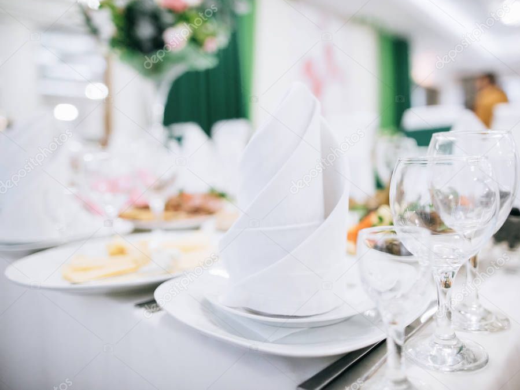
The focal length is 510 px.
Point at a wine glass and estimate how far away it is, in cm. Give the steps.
Location: (446, 239)
Edge pixels: (443, 155), (446, 370)
Size in pixels = √((446 − 443)² + (370 − 155)²) = 215 px
Physical size ≈ 17.7 cm
Depth = focal length × physical size ÷ size in pixels = 510 × 17.7 ÷ 215 = 42.0 cm
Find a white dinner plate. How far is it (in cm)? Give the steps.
Location: (257, 332)
Edge pixels: (155, 296), (377, 341)
Size in pixels = √((377 − 155)² + (341 − 296)²) = 227 px
Physical size ≈ 19.7 cm
Depth = focal length × physical size ÷ size in pixels = 510 × 19.7 ÷ 227 = 44.3 cm
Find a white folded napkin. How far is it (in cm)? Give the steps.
Location: (288, 214)
Edge pixels: (278, 314), (303, 85)
Size in pixels = √((303 − 278)² + (314 − 85)²) = 230 px
Physical size ≈ 20.6 cm
Depth = focal length × physical size ÷ size in pixels = 510 × 20.6 ÷ 230 = 45.7 cm
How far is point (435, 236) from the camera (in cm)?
41.4
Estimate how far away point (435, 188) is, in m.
0.424
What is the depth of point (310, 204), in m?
0.473
